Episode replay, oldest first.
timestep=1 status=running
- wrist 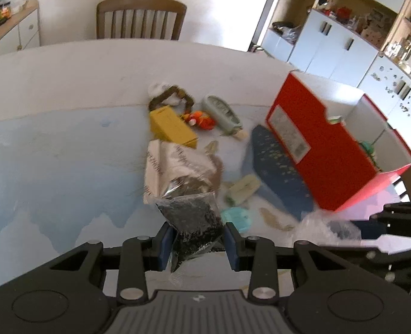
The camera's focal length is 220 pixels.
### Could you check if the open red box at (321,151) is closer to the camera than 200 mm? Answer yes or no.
no

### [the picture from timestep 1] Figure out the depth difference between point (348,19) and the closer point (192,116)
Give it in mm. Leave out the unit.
1454

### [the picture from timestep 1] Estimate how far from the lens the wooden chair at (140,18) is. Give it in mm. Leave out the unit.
939

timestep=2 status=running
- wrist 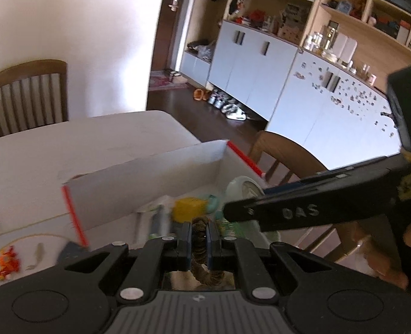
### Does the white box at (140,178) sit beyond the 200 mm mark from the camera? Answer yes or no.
yes

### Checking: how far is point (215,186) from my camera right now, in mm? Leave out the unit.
450

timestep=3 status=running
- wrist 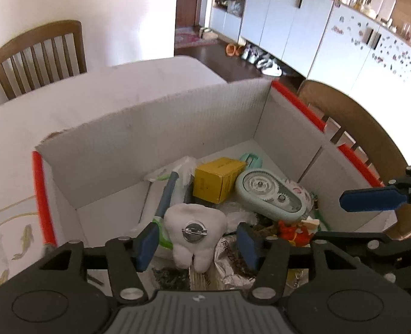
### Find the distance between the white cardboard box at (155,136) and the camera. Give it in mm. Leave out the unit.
233

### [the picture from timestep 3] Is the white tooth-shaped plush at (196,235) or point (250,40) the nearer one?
white tooth-shaped plush at (196,235)

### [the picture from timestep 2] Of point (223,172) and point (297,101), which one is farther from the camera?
point (297,101)

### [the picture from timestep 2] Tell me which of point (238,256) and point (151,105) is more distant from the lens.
point (151,105)

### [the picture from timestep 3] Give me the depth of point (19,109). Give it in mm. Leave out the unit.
336

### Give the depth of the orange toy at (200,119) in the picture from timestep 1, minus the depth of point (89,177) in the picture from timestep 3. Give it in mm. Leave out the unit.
111

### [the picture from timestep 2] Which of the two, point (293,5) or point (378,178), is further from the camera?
point (293,5)

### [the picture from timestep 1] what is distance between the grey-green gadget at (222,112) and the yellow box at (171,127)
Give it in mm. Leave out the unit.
105

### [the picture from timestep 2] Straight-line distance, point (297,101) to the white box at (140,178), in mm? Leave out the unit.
1838

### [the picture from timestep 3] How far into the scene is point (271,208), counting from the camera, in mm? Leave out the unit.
207

